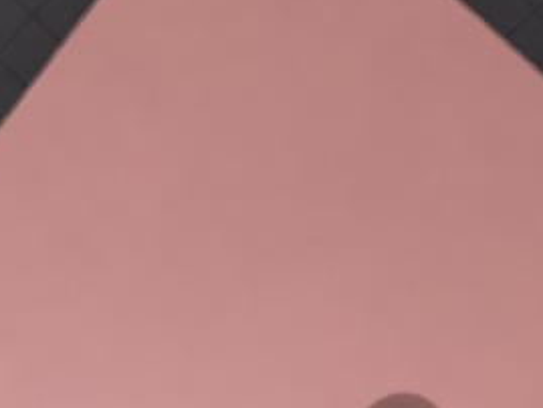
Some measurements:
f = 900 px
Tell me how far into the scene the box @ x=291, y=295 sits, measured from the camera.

About 0.193 meters

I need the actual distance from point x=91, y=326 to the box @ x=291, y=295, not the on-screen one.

About 0.043 meters

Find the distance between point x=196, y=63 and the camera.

About 0.176 meters

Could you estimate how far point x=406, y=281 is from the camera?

About 0.194 meters

